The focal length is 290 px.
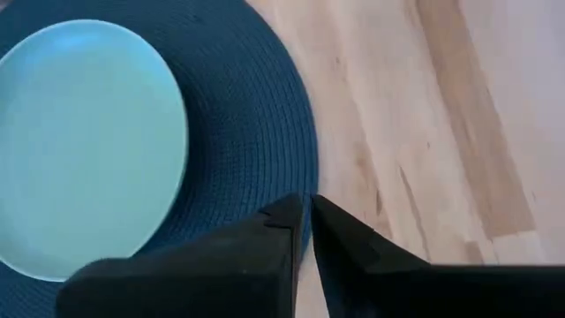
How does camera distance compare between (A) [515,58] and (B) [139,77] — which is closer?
(A) [515,58]

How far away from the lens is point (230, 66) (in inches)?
9.00

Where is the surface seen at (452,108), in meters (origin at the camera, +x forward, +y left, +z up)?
(0.197, -0.119, 0.036)

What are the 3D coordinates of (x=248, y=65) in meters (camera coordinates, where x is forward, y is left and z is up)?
(0.226, 0.026, 0.074)

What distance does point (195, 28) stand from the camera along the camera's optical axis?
0.780ft

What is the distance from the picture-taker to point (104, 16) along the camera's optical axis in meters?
0.256

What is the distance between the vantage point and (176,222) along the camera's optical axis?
22.5 centimetres

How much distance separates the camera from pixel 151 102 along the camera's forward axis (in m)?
0.229

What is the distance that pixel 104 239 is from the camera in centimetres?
22.4

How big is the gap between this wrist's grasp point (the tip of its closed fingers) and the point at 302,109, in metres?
0.120

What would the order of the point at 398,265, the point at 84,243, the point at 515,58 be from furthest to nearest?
the point at 84,243, the point at 515,58, the point at 398,265

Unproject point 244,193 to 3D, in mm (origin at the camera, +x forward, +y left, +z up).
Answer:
(217, 27, -26)

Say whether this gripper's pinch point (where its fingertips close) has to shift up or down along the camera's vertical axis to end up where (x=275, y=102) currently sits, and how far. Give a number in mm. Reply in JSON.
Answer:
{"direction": "up", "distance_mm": 62}

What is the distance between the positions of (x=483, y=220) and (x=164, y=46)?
0.903 ft

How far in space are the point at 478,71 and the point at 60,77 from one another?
334mm

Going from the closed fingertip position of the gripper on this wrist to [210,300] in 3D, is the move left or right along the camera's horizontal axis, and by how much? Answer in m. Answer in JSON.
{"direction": "left", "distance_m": 0.019}

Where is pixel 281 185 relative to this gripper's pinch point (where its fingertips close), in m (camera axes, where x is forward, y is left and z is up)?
(0.103, 0.011, -0.001)

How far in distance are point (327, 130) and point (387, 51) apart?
72 mm

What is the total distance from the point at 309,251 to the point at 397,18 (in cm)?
18.1

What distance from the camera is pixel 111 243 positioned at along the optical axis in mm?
221

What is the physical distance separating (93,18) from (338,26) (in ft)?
0.723

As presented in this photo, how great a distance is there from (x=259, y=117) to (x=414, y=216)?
13.2cm

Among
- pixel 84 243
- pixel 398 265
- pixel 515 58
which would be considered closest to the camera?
pixel 398 265

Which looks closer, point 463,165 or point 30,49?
point 463,165

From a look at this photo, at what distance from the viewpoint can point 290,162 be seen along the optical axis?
8.38 inches

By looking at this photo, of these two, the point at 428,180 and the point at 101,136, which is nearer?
the point at 428,180

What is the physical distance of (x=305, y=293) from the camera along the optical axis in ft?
0.669
